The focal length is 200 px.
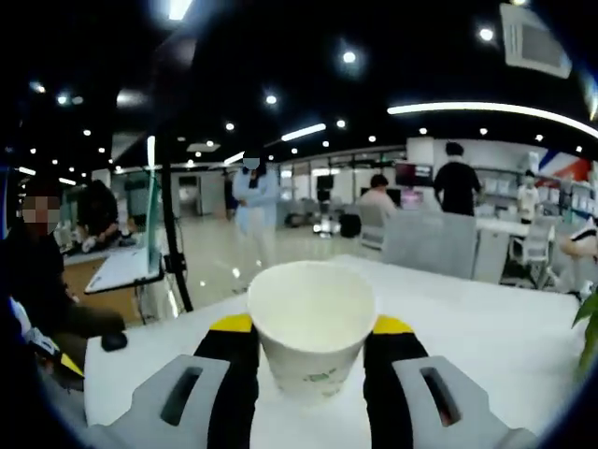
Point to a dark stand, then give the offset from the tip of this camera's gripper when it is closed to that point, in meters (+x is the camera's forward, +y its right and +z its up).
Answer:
[173,234], offset (0.426, -0.464, 0.032)

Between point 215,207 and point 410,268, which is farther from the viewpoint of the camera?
point 215,207

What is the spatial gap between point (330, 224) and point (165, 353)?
4959 millimetres

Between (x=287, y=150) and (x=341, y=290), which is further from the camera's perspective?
(x=287, y=150)

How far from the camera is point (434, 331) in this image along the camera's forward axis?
381mm

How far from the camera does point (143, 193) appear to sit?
4.200 metres

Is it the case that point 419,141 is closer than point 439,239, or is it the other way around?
point 439,239

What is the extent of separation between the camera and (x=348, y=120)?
3904 mm

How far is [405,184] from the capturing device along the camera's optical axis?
2505 mm

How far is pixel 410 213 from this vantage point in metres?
0.832

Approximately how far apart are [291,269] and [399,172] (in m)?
2.821

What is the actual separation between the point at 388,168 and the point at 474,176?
3703 millimetres

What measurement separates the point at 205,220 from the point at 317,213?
3.456 m

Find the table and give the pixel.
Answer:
[486,327]

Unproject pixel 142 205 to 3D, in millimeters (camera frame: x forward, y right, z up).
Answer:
(4235, -4820, 638)

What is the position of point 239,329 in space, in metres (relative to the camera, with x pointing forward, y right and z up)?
(0.082, -0.033, -0.049)

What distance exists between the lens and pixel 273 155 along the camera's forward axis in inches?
224.00

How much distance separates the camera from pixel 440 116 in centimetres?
323.8

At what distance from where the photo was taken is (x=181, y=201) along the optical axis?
5098 mm
